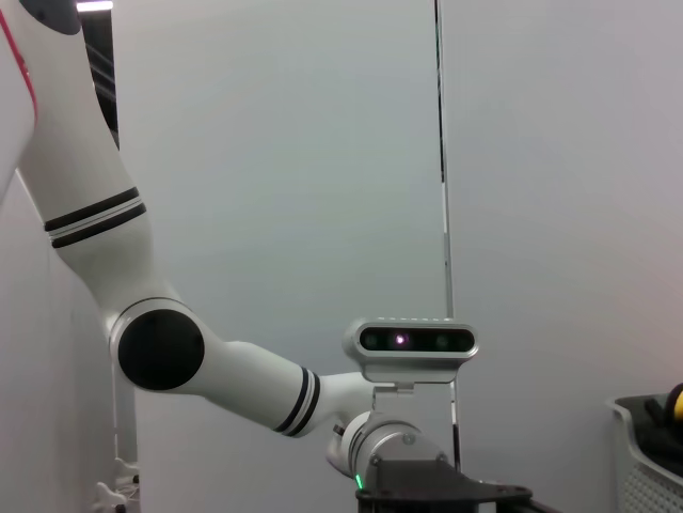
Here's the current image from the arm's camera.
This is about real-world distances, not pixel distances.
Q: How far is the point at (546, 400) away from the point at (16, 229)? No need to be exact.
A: 95 cm
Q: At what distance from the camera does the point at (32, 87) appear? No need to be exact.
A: 41 cm
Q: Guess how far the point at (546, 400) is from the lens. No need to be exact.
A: 76 cm
